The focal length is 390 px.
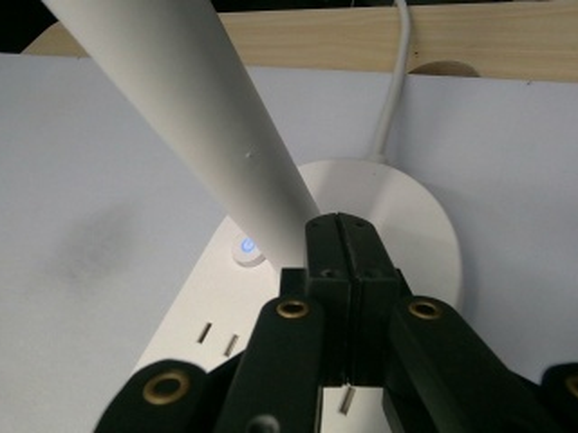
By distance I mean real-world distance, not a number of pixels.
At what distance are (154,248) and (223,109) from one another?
15.8 cm

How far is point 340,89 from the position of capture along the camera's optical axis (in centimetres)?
23.1

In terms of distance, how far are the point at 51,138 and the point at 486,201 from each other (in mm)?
325

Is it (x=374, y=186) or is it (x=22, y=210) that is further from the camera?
(x=22, y=210)

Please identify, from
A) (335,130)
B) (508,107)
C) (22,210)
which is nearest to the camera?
(508,107)

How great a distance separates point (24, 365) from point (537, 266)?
24.5cm

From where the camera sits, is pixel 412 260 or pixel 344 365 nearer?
pixel 344 365

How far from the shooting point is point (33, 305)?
0.741 ft

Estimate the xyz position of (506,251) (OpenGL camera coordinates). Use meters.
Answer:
(0.084, -0.014, -0.150)

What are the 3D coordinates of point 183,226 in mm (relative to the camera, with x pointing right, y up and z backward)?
(-58, -5, -216)

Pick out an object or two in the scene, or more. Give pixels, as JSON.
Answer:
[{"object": "lit button", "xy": [246, 246]}, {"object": "cable", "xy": [392, 85]}]

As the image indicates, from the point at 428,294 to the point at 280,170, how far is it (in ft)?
0.217

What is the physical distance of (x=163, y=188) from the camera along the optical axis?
9.40 inches

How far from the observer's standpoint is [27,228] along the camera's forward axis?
26.8 cm

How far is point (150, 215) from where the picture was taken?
0.230 m

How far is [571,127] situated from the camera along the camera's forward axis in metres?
0.168

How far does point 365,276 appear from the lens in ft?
0.240

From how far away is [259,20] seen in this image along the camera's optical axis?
343 mm
